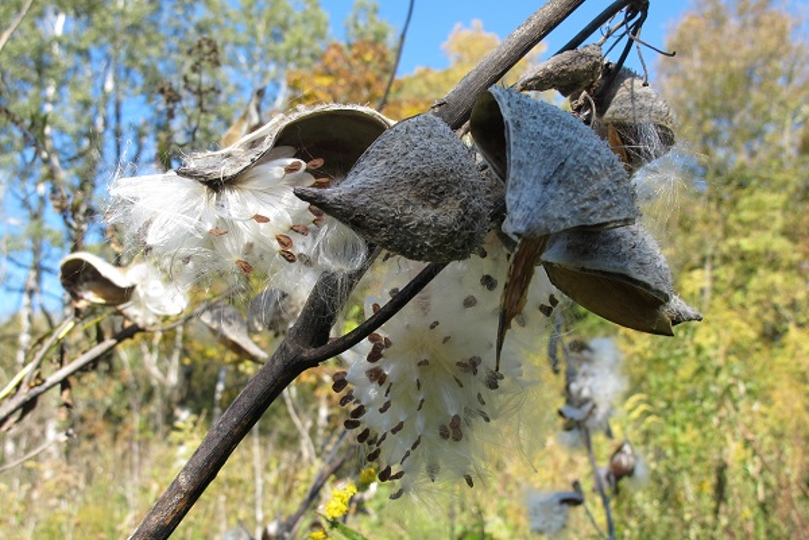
**For this image, determine the depth of the open milkweed pod at 545,181. Give it in inches. Tell me briefly.**
About 13.9 in.

**How wide does the open milkweed pod at 545,181 measure in inches? Tell me briefly.**
I'd say 1.5 in.

**To grasp the dark brown branch at 375,317, what opening width is needed in inches? Tell me briefly.**
About 0.2 in, judging by the image.

**wondering how long the open milkweed pod at 545,181 is
Give it in inches. Tell me briefly.**
It comes to about 3.3 in.

**Determine the distance from the milkweed pod at 298,134 to the open milkweed pod at 545,181. Give it in inches. Tell me briefly.**
Around 4.4 in, point to point.

**Checking: how far is the dark brown branch at 375,317 from my camera right now in inches? Tell me briefly.**
It's 15.6 in away.

